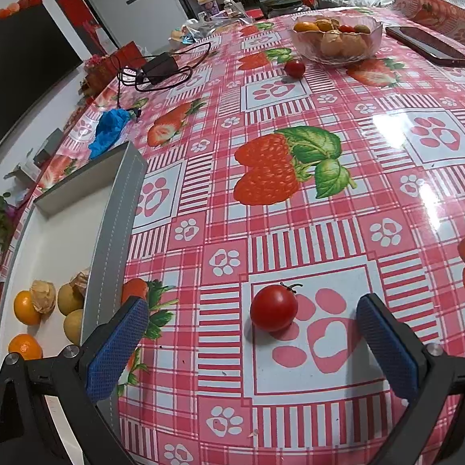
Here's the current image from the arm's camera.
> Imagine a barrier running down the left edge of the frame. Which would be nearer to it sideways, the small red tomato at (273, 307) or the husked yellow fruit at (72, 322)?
The husked yellow fruit.
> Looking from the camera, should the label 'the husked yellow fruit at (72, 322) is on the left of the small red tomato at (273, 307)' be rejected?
No.
